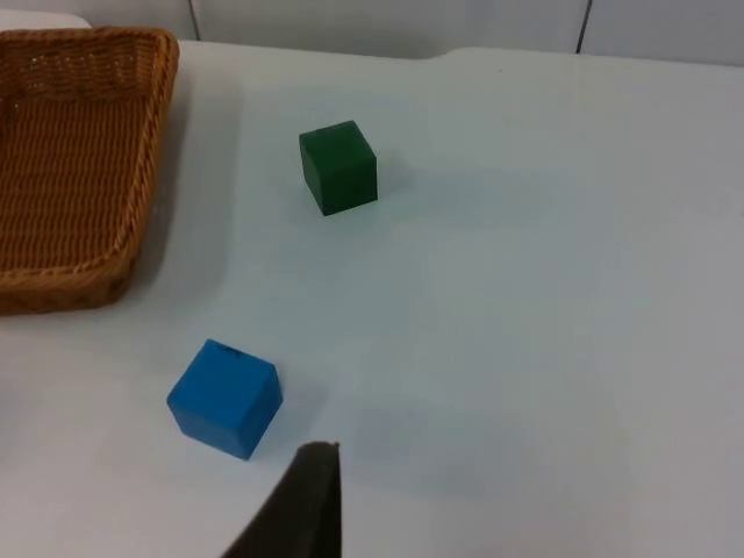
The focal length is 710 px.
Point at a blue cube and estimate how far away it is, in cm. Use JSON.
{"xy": [226, 398], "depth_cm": 43.4}
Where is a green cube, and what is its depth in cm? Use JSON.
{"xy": [340, 162], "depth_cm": 54.9}
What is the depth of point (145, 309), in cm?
53.1
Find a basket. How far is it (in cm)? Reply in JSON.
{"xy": [84, 92], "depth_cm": 66.1}
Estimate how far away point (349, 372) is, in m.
0.49
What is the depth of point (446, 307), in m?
0.53
